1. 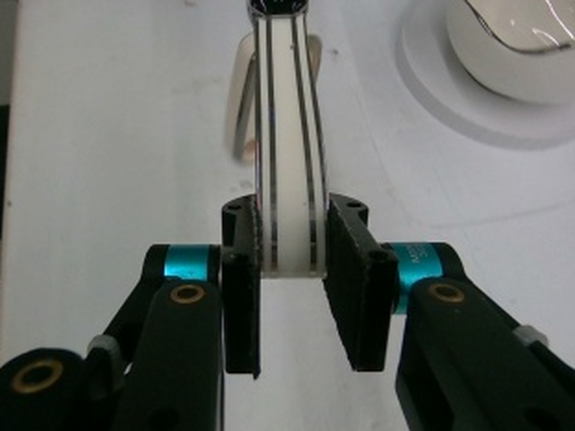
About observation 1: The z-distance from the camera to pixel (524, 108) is 31.4 centimetres.
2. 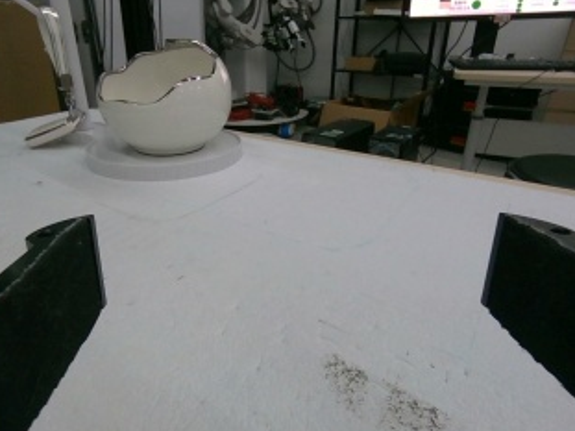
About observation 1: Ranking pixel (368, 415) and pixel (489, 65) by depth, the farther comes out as pixel (489, 65).
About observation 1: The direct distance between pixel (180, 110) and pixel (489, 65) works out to 21.7 centimetres.
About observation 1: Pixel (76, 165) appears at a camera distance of 27.0 centimetres.
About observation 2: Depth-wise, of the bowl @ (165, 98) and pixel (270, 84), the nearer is the bowl @ (165, 98).
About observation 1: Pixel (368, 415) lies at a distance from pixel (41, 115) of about 30.0 centimetres.
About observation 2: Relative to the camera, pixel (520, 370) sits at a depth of 17.8 centimetres.
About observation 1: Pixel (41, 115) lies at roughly 28.4 centimetres from the camera.
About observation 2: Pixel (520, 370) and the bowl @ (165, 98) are 31.1 centimetres apart.
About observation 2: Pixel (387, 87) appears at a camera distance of 311.1 centimetres.
